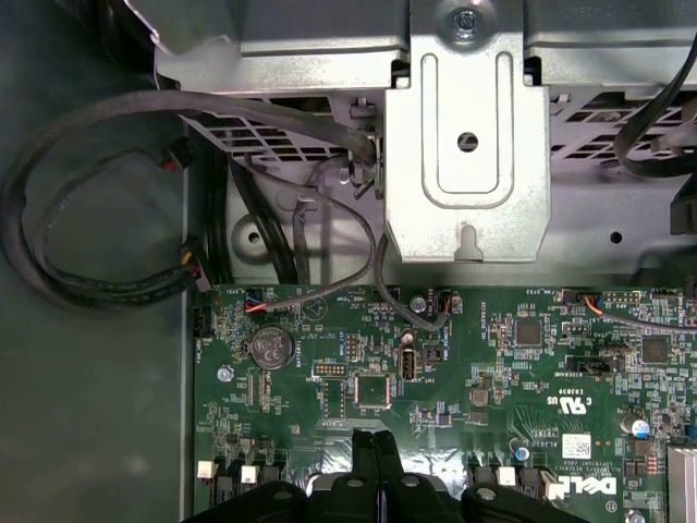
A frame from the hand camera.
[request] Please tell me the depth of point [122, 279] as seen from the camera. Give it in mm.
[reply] 156 millimetres
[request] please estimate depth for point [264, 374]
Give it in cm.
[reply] 21.2 centimetres
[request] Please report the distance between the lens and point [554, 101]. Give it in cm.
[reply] 13.7 centimetres
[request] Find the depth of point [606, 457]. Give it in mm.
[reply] 200 millimetres
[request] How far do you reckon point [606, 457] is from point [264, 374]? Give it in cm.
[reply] 16.7 centimetres
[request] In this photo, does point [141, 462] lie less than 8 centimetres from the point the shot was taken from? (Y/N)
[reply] N
